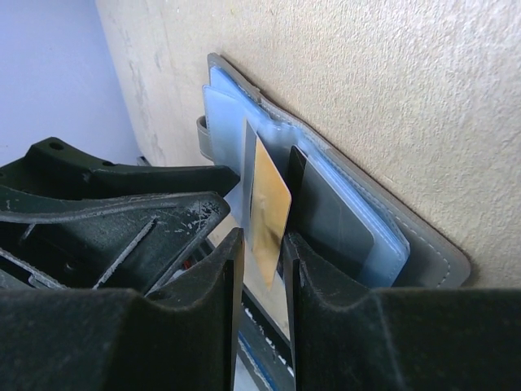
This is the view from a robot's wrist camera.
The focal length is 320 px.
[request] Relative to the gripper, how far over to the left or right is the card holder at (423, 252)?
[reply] 0.047m to the right
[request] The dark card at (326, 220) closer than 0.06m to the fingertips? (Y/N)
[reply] Y
